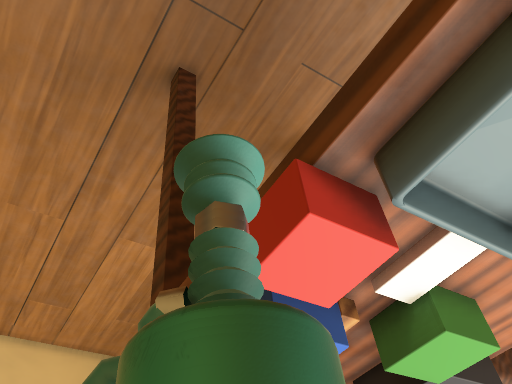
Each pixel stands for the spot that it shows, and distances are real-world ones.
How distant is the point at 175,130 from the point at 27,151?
1.957 feet

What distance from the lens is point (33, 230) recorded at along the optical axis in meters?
1.517

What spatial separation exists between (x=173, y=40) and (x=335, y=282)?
0.885 meters

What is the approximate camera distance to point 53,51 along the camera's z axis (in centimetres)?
110.9

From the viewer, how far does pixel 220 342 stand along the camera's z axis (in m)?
0.065

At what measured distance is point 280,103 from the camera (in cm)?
126.9

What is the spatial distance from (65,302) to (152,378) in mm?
1939

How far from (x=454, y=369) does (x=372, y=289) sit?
0.148m

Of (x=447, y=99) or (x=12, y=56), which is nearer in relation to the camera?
(x=447, y=99)

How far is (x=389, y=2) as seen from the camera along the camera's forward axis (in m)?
1.103

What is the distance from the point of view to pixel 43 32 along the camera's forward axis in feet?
3.529

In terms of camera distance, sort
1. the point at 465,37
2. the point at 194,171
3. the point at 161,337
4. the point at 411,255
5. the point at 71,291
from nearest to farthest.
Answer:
the point at 161,337, the point at 194,171, the point at 465,37, the point at 411,255, the point at 71,291

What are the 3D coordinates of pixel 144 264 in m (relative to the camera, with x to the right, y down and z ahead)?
(-0.418, 0.272, 1.690)

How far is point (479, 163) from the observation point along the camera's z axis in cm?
41.7

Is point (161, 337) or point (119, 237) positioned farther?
point (119, 237)

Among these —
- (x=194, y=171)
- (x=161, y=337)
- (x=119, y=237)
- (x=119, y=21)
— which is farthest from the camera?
(x=119, y=237)

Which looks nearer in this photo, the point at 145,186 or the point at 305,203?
the point at 305,203

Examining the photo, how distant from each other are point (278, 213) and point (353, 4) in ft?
2.889

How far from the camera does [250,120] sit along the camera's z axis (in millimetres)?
1298

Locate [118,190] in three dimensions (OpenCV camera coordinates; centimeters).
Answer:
(-43.7, -0.5, 143.2)

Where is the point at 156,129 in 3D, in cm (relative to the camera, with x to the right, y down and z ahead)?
(-28.5, -17.9, 129.0)

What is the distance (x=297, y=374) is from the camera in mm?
65

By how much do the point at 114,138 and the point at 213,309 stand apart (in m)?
1.303
